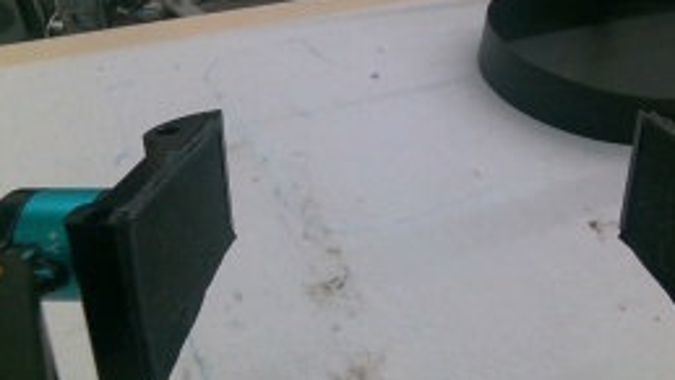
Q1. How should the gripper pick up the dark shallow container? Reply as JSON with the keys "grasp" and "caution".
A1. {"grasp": "Pinch the rim with one finger inside and one outside", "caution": "Lift slowly and keep it level so it doesn't tip"}

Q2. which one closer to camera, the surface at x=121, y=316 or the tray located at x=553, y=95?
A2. The surface at x=121, y=316

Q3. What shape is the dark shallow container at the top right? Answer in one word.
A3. Round

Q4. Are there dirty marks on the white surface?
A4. Yes, the white surface has brownish smudges and specks on it.

